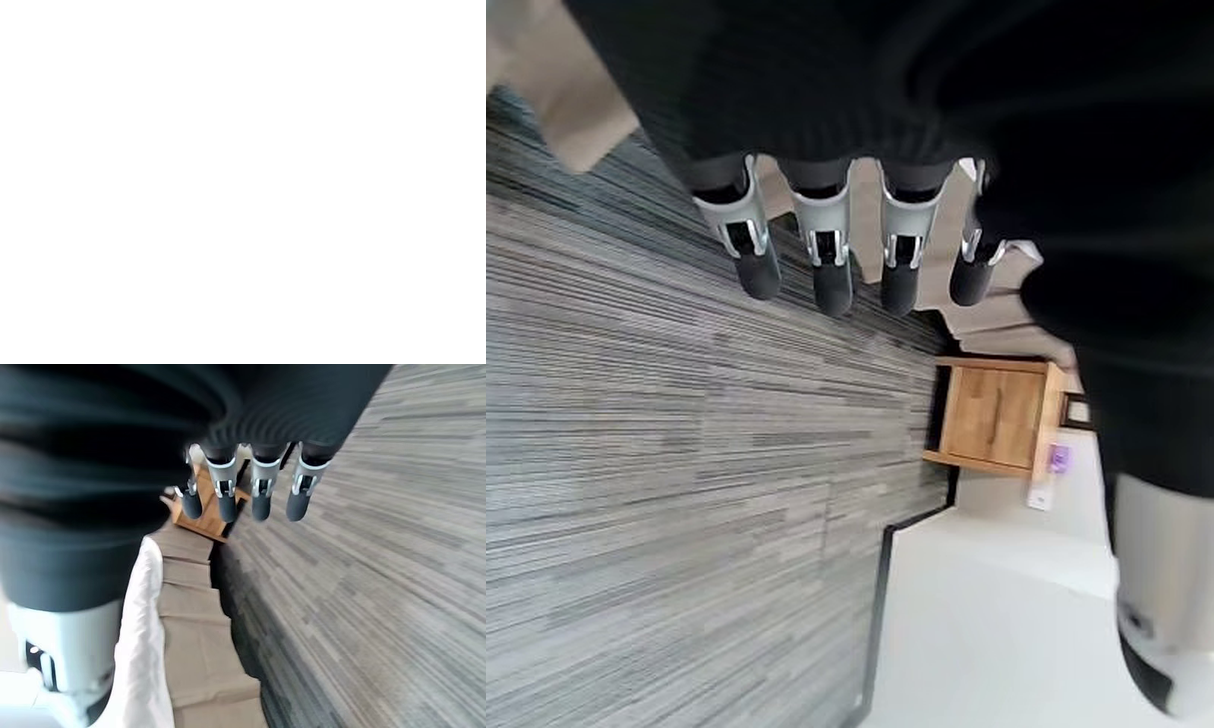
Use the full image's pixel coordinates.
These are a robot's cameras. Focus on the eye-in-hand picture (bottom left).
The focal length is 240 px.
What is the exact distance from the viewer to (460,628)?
509 mm

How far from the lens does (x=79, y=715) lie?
118mm

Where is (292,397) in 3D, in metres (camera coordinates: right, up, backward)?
(0.017, 0.044, -0.066)

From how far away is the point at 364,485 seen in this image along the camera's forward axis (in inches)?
33.46

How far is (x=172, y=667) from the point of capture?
0.621 metres

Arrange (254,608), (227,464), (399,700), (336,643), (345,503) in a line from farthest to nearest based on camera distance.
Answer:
(254,608) > (345,503) > (336,643) > (399,700) > (227,464)

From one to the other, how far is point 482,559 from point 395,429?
53.9cm

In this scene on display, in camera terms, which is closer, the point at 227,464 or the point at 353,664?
the point at 227,464

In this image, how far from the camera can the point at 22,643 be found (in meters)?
0.095

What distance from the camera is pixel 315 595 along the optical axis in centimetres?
86.3

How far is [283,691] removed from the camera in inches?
33.09

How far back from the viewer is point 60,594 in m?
0.077

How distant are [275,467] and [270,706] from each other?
940 millimetres

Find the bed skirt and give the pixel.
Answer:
(194, 615)

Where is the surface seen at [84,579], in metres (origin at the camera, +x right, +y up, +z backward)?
(-0.047, -0.007, -0.076)

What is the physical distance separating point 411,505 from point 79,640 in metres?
0.849

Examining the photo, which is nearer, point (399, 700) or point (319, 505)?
point (399, 700)

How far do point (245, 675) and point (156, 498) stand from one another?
27.96 inches
